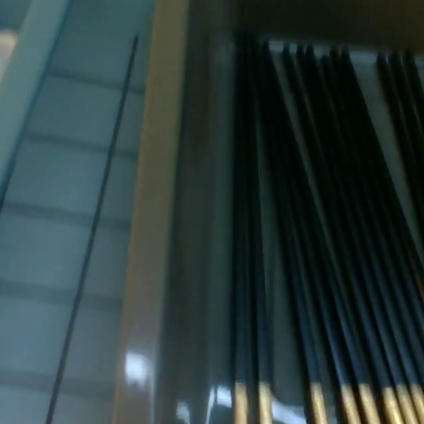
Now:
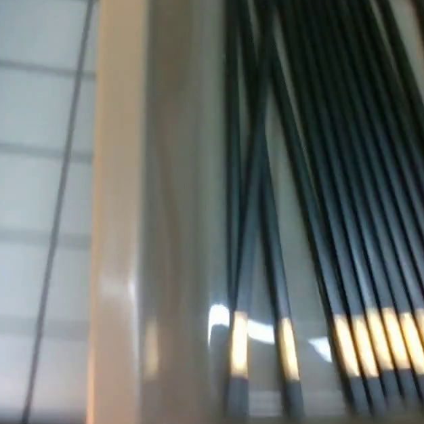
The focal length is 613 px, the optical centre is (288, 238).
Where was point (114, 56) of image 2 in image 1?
[146, 153]
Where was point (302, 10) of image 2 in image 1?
[296, 115]
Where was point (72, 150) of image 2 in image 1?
[94, 227]
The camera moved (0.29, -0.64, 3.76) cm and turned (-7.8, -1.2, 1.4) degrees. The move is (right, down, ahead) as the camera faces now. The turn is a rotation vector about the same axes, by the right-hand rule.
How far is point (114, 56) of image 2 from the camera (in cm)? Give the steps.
Match in image 1: (146, 153)
Lens distortion: small
With the camera's turn undone = (146, 153) rotated by (7.8, 1.2, -1.4) degrees = (153, 70)
Shift in x = 153 - 114 = 39 px
Pixels from centre = 153 - 288 = -135 px
Depth = (focal length × move right - pixels from centre × move ahead) / shift = (613 × 0.29 - (-135) × 3.76) / 39 = (177.77 - (-507.6)) / 39 = 685.37 / 39 = 17.6 cm
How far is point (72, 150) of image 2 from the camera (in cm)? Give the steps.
Match in image 1: (94, 227)
Lens distortion: small
With the camera's turn undone = (94, 227) rotated by (7.8, 1.2, -1.4) degrees = (105, 148)
Shift in x = 105 - 72 = 33 px
Pixels from centre = 105 - 288 = -183 px
Depth = (focal length × move right - pixels from centre × move ahead) / shift = (613 × 0.29 - (-183) × 3.76) / 33 = (177.77 - (-688.08)) / 33 = 865.85 / 33 = 26.2 cm
